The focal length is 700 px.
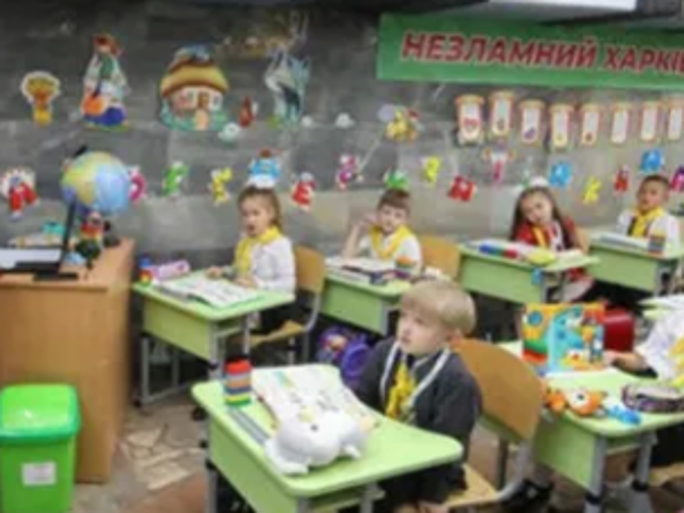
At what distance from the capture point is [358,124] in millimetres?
4399

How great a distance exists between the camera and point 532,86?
16.6ft

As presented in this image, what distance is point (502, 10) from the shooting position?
4189 millimetres

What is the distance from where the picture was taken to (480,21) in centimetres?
465

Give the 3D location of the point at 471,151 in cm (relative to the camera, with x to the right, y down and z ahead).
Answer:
(83, -72, 493)

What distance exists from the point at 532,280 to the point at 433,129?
3.86 ft

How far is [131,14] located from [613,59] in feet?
11.6

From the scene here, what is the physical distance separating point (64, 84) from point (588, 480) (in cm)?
282

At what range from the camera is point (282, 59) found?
13.2ft

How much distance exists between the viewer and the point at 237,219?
13.4ft

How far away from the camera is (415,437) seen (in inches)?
80.3

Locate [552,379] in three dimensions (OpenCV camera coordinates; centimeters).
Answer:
(69, 41, 261)

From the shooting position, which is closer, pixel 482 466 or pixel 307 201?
pixel 482 466

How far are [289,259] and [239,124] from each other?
0.91m

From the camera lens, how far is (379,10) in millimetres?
4138

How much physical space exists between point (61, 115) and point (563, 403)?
261cm

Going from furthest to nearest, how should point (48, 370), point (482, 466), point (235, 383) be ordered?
point (482, 466) > point (48, 370) > point (235, 383)

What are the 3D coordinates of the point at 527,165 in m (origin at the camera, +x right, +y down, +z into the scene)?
(1.26, -0.66, 5.25)

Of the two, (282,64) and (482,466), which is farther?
(282,64)

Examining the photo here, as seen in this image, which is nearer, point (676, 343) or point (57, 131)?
point (676, 343)

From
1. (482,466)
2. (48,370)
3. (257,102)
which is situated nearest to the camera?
(48,370)

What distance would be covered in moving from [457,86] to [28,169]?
279 centimetres

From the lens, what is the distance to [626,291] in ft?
17.1
